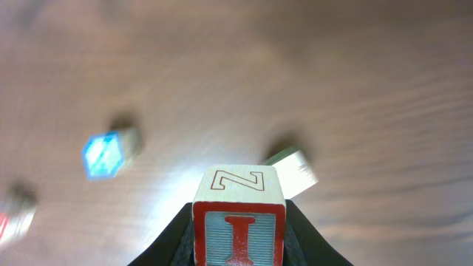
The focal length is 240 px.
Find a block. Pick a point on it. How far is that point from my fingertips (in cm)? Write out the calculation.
Where the fingertips would meet: pixel (233, 219), depth ≈ 9.5 cm
Block: pixel (239, 204), depth ≈ 7.4 cm
Forward = object depth - fingertip depth = 7.4 - 9.5 = -2.1 cm
Right of the fingertips ≈ 0.2 cm
Down from the fingertips ≈ -1.3 cm
Distance = sqrt(forward^2 + right^2 + down^2) = sqrt((-2.1)^2 + 0.2^2 + (-1.3)^2) = 2.5 cm
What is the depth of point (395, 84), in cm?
19.9
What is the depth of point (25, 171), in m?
0.259
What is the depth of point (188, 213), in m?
0.081
